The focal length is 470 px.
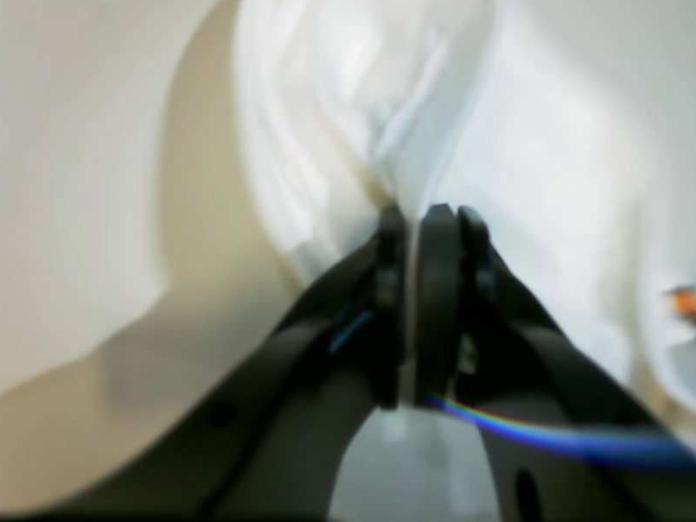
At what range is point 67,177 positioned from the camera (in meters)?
0.144

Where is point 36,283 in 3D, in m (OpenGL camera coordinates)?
(-0.081, -0.006, -0.140)

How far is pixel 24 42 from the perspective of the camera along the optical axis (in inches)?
5.51

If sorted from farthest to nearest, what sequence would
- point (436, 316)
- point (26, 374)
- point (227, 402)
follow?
point (26, 374)
point (436, 316)
point (227, 402)

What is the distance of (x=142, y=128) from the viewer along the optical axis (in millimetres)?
150

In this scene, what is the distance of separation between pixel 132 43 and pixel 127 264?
0.064 m

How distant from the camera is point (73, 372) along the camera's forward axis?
14.1cm

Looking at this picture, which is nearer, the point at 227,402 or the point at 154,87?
the point at 227,402

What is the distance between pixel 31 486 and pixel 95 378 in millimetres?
29

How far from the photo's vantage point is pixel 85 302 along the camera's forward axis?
144mm

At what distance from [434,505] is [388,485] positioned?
0.023m

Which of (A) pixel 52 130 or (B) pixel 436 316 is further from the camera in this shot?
(A) pixel 52 130

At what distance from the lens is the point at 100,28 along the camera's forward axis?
146 mm

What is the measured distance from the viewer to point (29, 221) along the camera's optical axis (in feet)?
0.461

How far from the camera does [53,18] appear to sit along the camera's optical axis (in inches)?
5.60

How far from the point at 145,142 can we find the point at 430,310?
0.103 metres

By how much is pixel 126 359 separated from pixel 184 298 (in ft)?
0.072

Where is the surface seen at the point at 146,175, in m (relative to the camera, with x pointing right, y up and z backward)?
(-0.057, 0.025, -0.150)

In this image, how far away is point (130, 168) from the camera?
0.149 meters

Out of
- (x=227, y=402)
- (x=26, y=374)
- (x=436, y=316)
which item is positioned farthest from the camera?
(x=26, y=374)

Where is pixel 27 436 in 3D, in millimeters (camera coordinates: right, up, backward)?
(-81, -45, -136)

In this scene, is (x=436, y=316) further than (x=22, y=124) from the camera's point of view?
No

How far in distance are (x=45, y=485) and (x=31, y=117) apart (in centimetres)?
9.7
